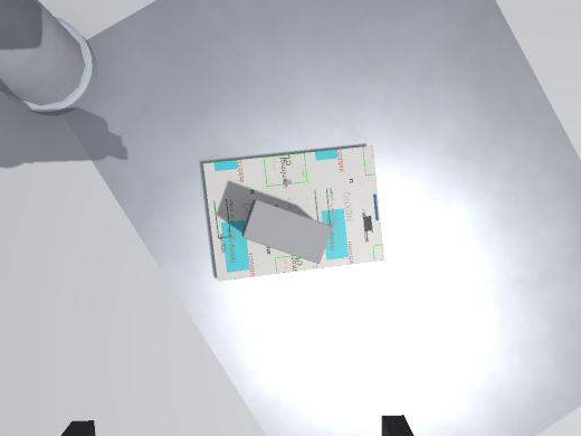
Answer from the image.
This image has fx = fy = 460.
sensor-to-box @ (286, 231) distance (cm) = 38.2
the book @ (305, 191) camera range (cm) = 45.7
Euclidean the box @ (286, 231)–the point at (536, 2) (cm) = 37.3
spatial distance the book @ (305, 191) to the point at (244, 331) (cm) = 15.7
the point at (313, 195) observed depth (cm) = 45.8
